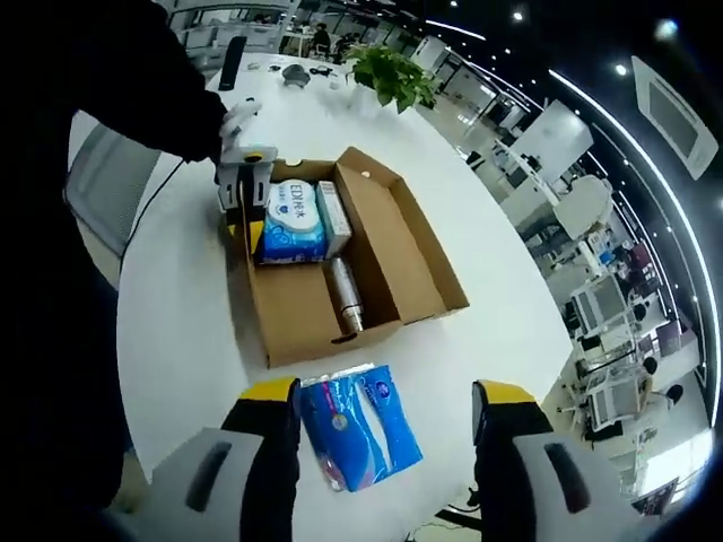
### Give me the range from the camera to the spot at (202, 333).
231 mm, roughly.

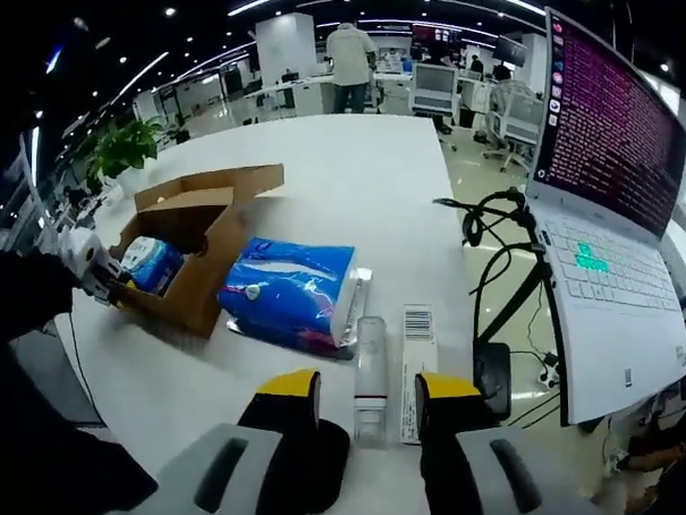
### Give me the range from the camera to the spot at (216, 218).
307 mm, roughly.

